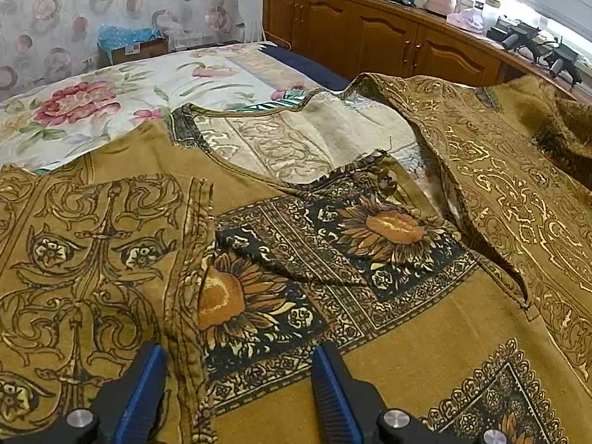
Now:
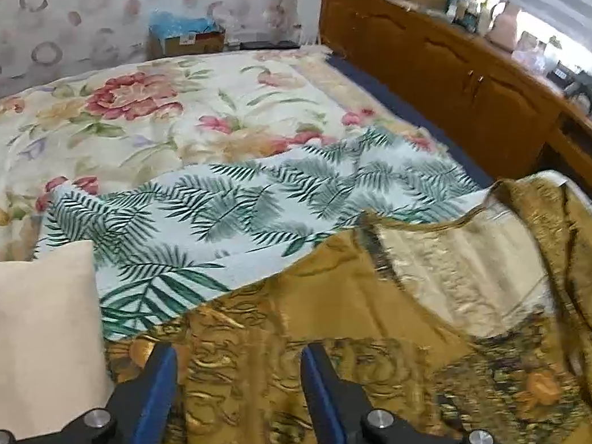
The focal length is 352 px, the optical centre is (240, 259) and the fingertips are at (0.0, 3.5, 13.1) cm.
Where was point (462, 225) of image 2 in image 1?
[301, 108]
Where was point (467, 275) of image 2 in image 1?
[297, 141]
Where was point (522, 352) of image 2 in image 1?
[360, 194]
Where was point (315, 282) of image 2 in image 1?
[121, 156]
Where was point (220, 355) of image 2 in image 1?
[5, 185]
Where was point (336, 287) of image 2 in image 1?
[134, 154]
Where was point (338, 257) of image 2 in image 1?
[144, 135]
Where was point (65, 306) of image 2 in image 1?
out of view
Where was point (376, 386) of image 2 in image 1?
[141, 210]
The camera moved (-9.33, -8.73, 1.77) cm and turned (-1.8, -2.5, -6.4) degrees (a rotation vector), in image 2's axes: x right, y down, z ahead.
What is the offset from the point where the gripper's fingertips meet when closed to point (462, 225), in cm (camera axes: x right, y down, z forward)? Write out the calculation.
Match in image 1: (301, 108)
Lens distortion: too large to triangulate
Estimated depth ≈ 22.1 cm
Right of the camera ≈ 16.3 cm
Down from the camera ≈ -2.5 cm
Offset = (right, down, depth) - fingertips = (16.3, -2.5, 22.1) - (0.0, 3.5, 13.1) = (16.3, -6.0, 9.0) cm
Is that point where the fingertips would close? no
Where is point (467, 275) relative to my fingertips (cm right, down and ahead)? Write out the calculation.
Match in image 1: (297, 141)
Lens distortion: too large to triangulate
Estimated depth ≈ 19.2 cm
Right of the camera ≈ 14.6 cm
Down from the camera ≈ 1.0 cm
Offset = (right, down, depth) - fingertips = (14.6, 1.0, 19.2) - (0.0, 3.5, 13.1) = (14.6, -2.5, 6.1) cm
Is that point where the fingertips would close? no
